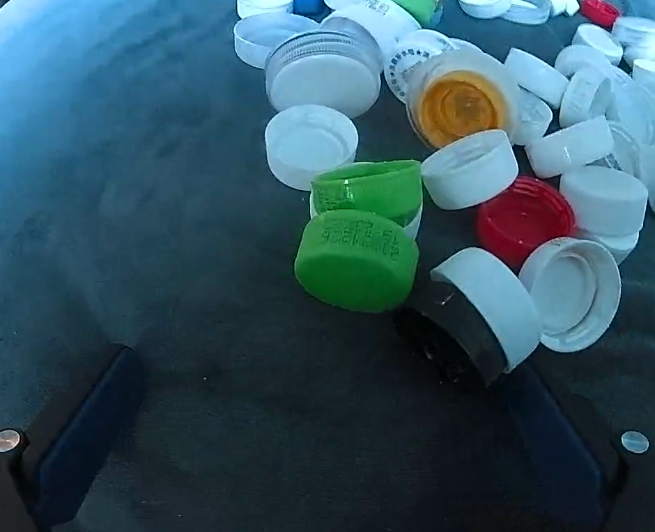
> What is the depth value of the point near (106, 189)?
13.9 cm
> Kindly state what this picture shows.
The picture shows a collection of assorted plastic caps on a dark surface, viewed from between the fingers of a gripper.
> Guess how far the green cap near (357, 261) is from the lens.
9.6 cm
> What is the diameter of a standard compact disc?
A standard compact disc is 12 centimetres in diameter.
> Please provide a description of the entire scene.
Numerous plastic caps, mostly white with some green, red, orange and black ones, are piled on a dark surface towards the upper right. The left side of the surface is largely empty. Two dark gripper fingers extend into view from the lower corners.
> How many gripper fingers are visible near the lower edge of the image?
Two gripper fingers.
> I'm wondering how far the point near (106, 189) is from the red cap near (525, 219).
14.3 cm
